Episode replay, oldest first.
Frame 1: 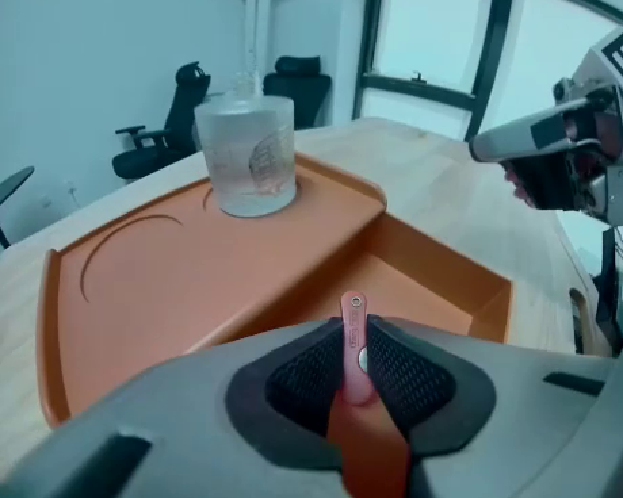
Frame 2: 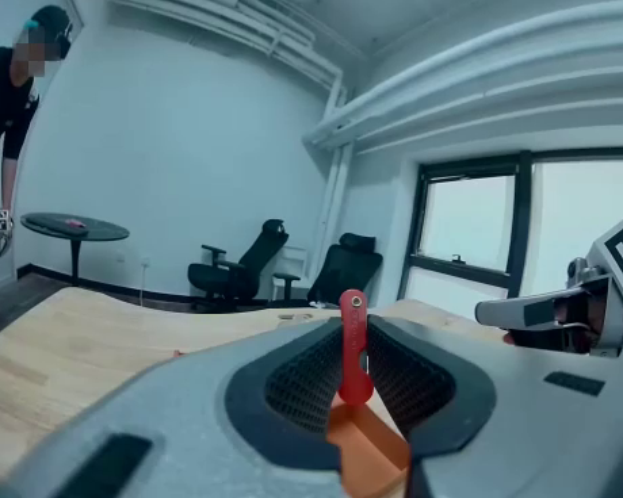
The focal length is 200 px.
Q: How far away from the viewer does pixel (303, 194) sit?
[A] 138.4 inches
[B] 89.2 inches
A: [B] 89.2 inches
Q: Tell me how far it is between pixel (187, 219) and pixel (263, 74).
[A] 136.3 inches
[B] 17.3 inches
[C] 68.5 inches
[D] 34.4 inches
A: [C] 68.5 inches
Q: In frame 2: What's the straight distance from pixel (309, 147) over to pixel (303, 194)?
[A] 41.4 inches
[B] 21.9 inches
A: [B] 21.9 inches
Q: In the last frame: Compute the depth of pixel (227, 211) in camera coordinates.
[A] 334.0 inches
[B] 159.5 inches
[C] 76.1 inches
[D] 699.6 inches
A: [C] 76.1 inches
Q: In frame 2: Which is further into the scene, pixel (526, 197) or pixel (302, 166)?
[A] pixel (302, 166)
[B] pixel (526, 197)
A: [A] pixel (302, 166)
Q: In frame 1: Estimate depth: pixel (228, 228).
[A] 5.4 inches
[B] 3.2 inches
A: [A] 5.4 inches
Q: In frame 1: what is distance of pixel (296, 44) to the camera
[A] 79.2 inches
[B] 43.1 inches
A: [B] 43.1 inches
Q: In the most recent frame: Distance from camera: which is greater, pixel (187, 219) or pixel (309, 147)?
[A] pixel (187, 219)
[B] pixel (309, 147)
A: [B] pixel (309, 147)
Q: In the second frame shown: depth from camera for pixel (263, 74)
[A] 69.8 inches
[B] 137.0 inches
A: [A] 69.8 inches
